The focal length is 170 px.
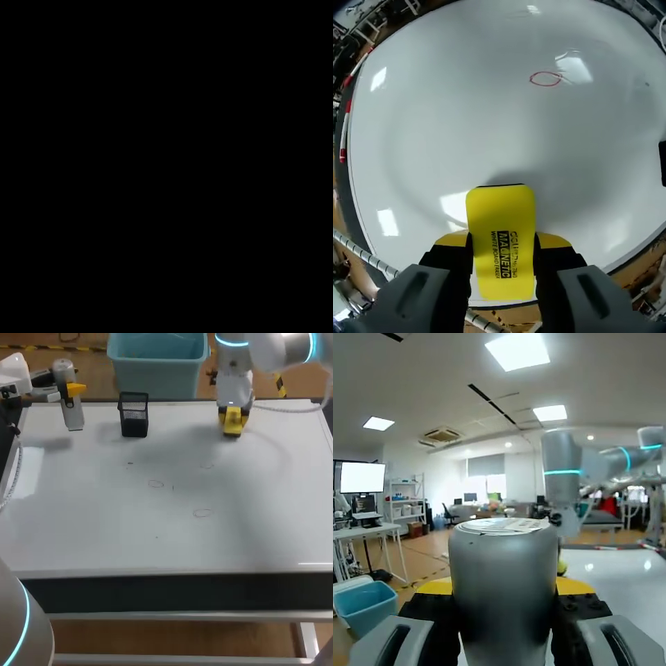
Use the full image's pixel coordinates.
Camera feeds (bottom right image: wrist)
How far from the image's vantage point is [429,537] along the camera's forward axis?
4.078 m

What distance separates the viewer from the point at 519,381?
2088 mm

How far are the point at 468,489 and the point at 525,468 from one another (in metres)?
1.999

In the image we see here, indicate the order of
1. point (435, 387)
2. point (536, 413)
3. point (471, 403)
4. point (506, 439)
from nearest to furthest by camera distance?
point (435, 387), point (471, 403), point (536, 413), point (506, 439)

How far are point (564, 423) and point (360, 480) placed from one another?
394.5cm

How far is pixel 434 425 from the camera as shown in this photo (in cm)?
340.3

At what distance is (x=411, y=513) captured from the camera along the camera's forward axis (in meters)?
4.313

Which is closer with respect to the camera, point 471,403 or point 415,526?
point 471,403

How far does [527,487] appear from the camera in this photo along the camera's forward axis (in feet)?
16.338

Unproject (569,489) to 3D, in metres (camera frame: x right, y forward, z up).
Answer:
(0.173, 0.406, 0.026)

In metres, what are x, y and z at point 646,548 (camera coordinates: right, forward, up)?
(0.684, 0.571, -0.225)

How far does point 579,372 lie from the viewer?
1703 millimetres

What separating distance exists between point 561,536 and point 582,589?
0.362m

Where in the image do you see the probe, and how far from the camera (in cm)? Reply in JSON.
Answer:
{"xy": [503, 572], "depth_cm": 6.4}

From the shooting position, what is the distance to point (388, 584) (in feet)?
5.371

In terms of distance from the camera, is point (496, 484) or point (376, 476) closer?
point (376, 476)

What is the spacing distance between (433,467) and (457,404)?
3.005 metres

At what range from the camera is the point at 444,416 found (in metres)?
3.061
